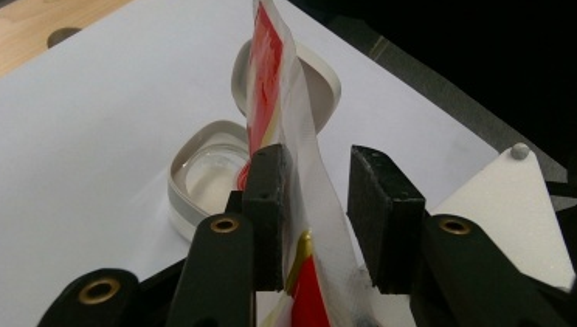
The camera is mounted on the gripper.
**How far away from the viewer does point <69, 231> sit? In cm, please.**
About 28.3 cm

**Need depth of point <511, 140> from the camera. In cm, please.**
About 129.9 cm

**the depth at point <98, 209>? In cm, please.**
About 29.7 cm

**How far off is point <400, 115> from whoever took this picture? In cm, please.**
About 45.0 cm

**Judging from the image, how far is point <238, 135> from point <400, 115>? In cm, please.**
About 26.8 cm

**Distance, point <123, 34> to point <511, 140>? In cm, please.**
About 138.9 cm

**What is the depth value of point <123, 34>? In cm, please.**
About 38.5 cm

